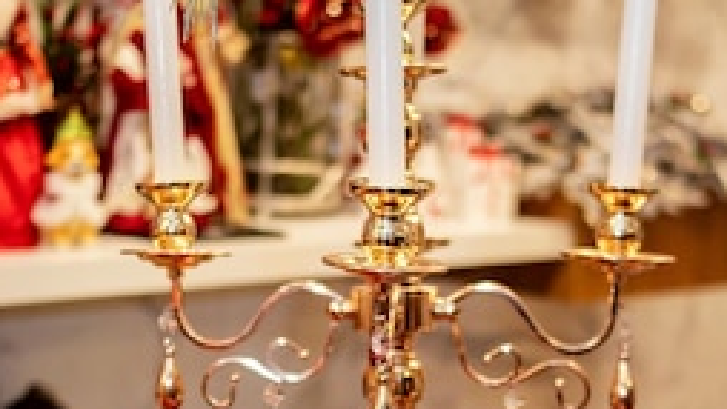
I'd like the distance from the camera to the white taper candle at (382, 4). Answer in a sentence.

The z-distance from the camera to the white taper candle at (382, 4) is 1.64 metres.

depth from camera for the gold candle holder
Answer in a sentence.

From the lens, the gold candle holder is about 1.81 metres away.

